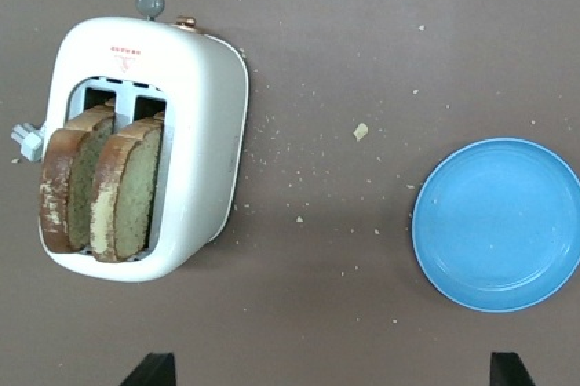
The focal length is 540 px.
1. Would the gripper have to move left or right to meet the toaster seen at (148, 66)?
left
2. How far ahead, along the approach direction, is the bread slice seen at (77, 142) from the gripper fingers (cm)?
22.8
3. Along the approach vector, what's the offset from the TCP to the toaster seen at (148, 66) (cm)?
27.4
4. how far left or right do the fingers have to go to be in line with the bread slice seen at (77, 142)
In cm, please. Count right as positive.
-20.2
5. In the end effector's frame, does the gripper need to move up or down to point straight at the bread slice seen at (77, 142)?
up
